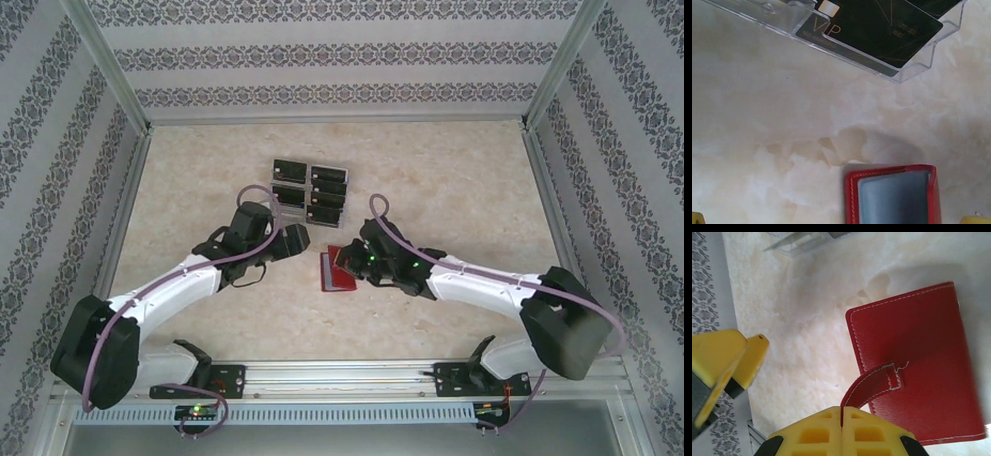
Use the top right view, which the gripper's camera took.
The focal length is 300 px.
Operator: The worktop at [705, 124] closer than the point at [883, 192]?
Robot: Yes
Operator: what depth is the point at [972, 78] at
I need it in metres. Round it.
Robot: 0.30
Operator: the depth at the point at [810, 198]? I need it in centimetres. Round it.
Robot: 19
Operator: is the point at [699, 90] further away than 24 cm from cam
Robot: No
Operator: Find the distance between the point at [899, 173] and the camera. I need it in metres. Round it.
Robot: 0.22
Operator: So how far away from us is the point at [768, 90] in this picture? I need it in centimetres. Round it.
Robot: 18
